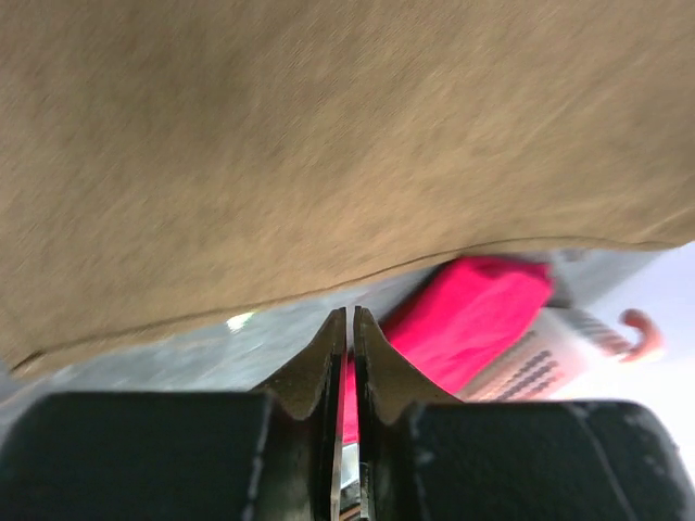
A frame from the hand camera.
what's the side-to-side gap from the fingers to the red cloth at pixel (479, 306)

3.8 inches to the right

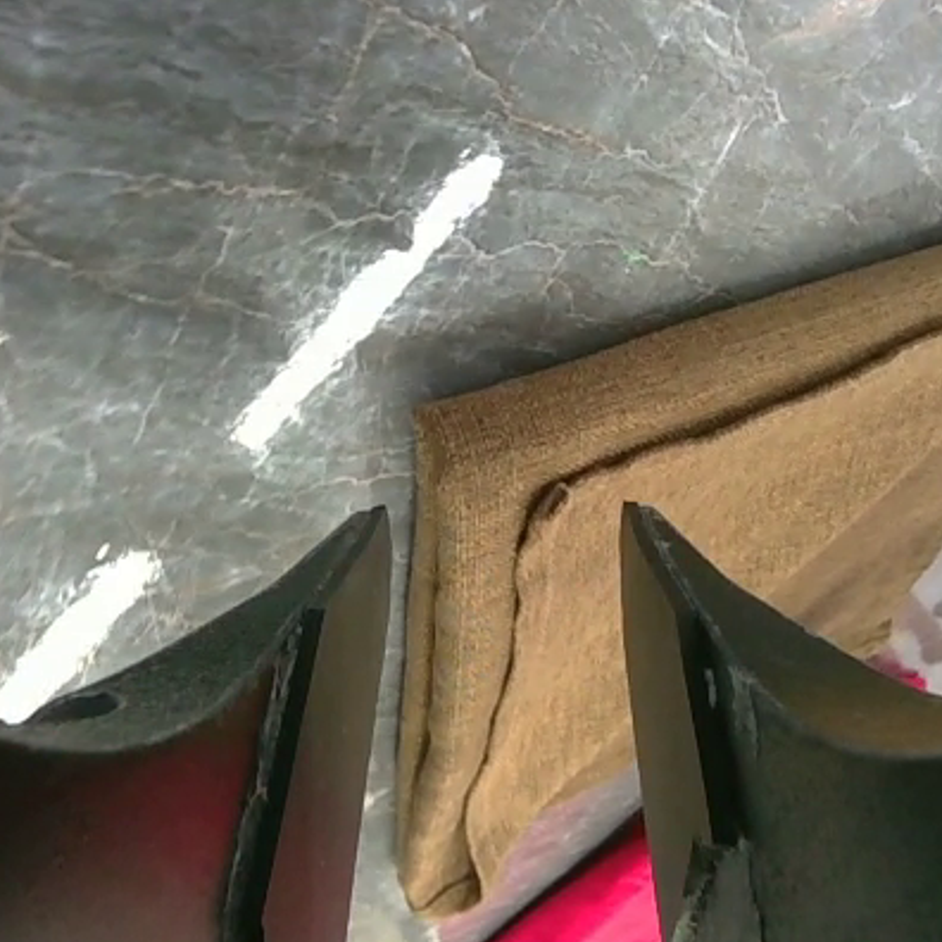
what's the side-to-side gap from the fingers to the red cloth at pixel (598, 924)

1.7 inches to the right

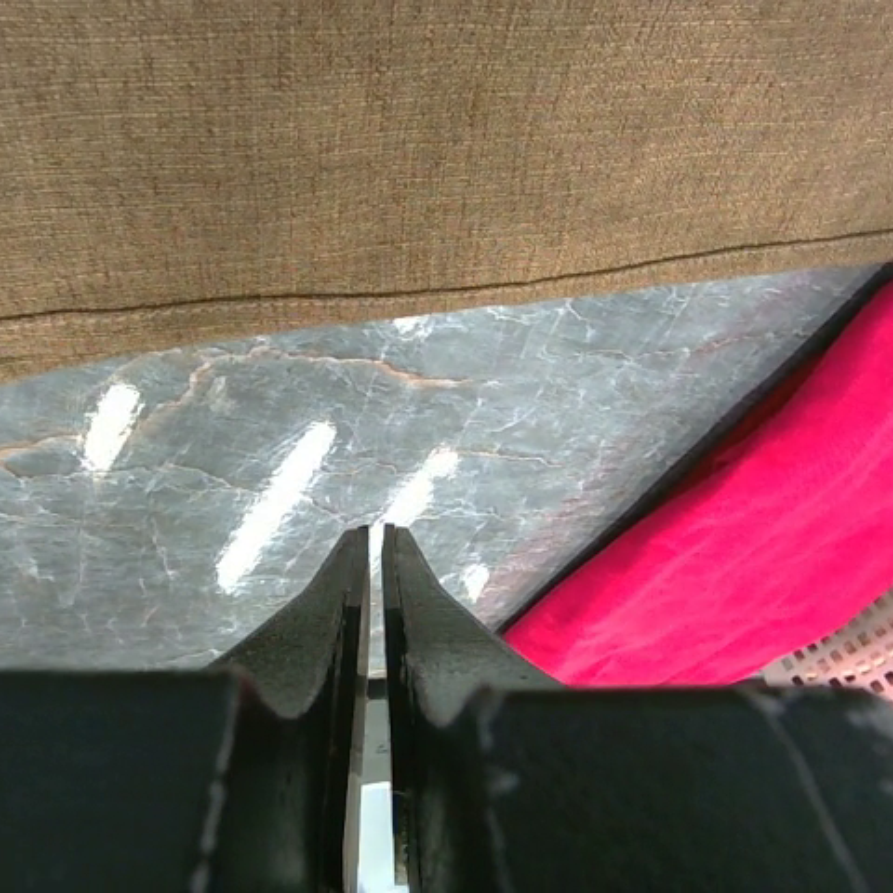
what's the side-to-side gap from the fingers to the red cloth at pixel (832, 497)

7.5 inches to the right

